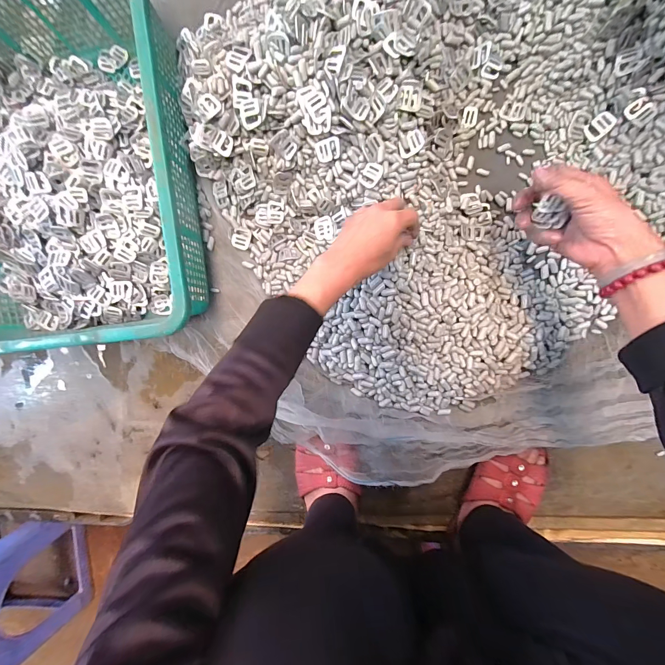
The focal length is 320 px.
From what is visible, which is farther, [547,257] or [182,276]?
[547,257]

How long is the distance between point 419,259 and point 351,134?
0.184 meters

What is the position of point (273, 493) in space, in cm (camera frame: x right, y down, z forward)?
(-9.7, 26.6, 52.3)

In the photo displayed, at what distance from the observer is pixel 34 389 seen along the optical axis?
0.558 m

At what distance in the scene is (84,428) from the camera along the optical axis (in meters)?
0.539

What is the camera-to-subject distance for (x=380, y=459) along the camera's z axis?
17.20 inches

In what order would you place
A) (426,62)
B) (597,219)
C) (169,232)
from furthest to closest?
(426,62)
(169,232)
(597,219)

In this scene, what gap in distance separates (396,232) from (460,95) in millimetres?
269

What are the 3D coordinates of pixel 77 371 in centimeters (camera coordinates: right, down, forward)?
(-43.8, 6.7, 54.3)

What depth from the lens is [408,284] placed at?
41.8cm

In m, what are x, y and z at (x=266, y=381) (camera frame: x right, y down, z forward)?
(-0.060, 0.044, 0.285)

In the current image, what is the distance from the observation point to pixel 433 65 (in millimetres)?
421

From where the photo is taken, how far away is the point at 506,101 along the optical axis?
17.65 inches

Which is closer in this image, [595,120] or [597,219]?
[597,219]

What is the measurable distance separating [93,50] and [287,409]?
2.092 feet

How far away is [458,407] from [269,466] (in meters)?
0.315

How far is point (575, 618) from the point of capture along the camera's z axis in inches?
7.89

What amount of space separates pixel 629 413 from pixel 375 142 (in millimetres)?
492

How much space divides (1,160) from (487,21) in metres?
0.706

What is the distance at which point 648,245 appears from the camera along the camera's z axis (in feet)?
0.932

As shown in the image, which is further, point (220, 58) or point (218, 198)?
point (218, 198)

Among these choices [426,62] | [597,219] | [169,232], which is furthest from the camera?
[426,62]

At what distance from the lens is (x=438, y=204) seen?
1.474ft
